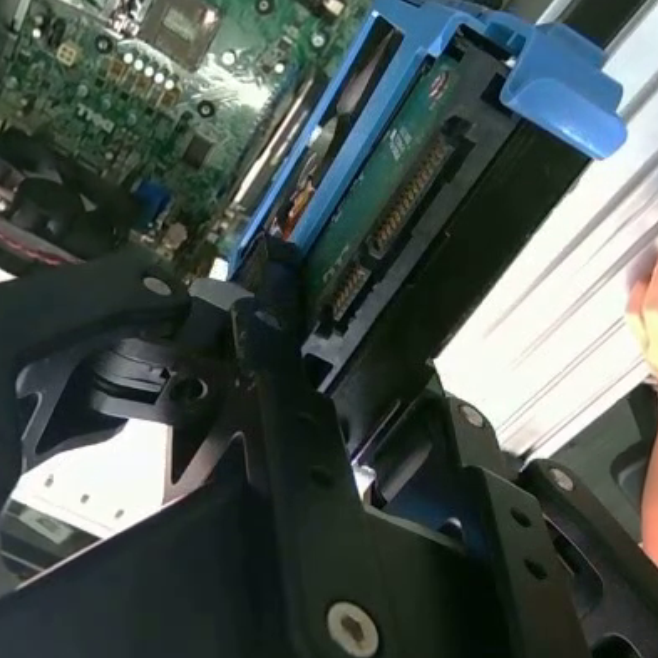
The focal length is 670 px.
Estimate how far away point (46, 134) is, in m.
0.46
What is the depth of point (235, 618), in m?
0.07
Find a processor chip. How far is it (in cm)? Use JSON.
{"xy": [181, 25], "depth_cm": 40.8}
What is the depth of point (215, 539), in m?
0.07
